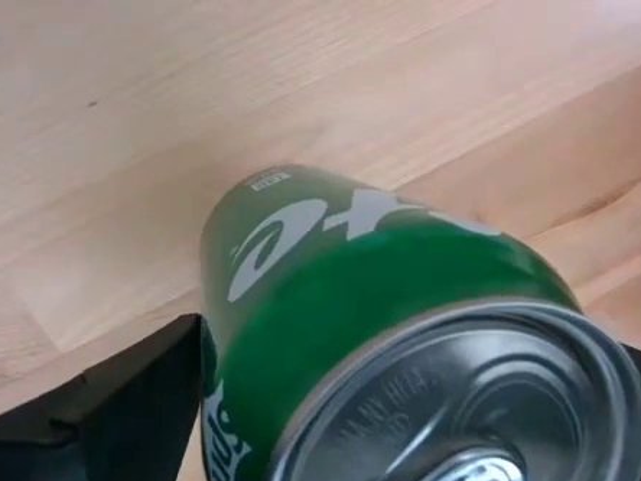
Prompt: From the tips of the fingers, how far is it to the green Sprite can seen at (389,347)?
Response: The green Sprite can seen at (389,347) is 4.6 centimeters away.

